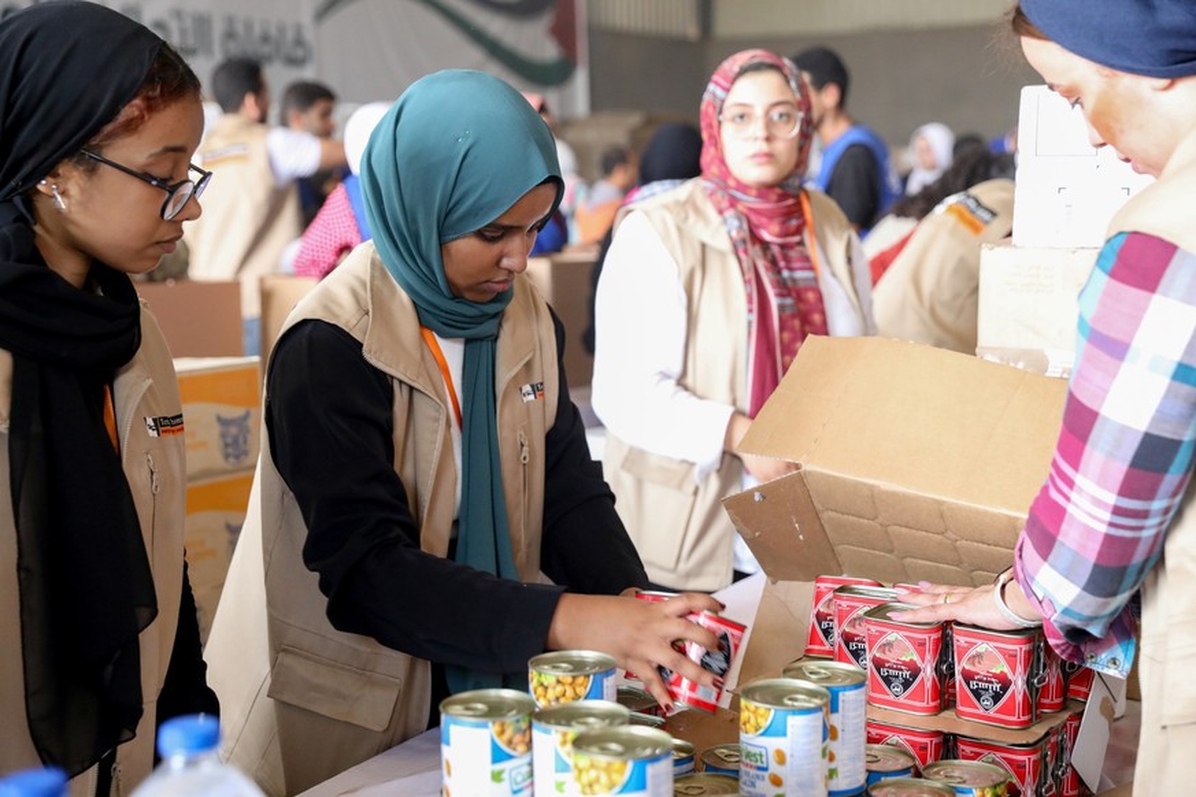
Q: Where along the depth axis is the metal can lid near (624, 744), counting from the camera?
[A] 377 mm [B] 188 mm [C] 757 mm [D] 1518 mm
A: [D]
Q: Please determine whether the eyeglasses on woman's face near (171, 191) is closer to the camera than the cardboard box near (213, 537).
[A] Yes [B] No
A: [A]
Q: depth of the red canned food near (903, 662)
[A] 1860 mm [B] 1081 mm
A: [A]
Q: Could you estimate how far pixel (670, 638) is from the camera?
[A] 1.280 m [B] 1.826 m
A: [B]
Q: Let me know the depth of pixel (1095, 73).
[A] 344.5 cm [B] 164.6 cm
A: [B]
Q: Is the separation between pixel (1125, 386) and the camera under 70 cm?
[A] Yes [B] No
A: [B]
